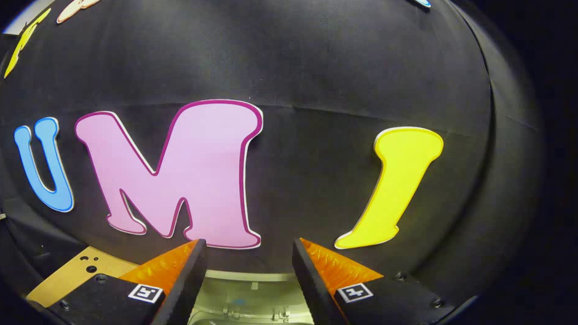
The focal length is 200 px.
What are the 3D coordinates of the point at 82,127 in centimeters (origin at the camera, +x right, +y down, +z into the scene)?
(-36.2, -7.3, 19.8)

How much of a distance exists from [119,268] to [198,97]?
31.31 inches

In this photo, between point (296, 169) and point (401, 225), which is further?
point (401, 225)

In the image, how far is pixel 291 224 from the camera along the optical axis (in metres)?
0.33

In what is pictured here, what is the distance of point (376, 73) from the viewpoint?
0.24 metres

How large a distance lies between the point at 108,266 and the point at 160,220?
0.58m

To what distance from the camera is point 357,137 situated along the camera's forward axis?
272 millimetres

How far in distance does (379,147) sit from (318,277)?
0.777ft

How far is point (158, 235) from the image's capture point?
1.052 ft

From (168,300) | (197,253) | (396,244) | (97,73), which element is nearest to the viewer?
(168,300)

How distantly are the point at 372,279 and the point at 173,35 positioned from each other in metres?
0.36

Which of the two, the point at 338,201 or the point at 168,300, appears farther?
the point at 338,201

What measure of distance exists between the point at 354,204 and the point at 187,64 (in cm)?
35.4

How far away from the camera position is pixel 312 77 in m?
0.24

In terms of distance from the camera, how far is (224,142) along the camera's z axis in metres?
0.25

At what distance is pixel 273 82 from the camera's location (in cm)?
23.3

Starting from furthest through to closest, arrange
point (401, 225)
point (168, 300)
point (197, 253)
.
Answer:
1. point (401, 225)
2. point (197, 253)
3. point (168, 300)

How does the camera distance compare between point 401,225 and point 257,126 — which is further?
point 401,225

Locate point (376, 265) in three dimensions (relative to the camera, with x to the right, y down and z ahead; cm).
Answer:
(27.1, 32.9, 45.6)

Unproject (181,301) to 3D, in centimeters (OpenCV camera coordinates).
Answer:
(-4.5, 7.6, 6.0)

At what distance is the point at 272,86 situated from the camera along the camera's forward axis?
0.23 m

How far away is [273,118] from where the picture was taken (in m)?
0.25

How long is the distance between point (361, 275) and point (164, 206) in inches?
12.63
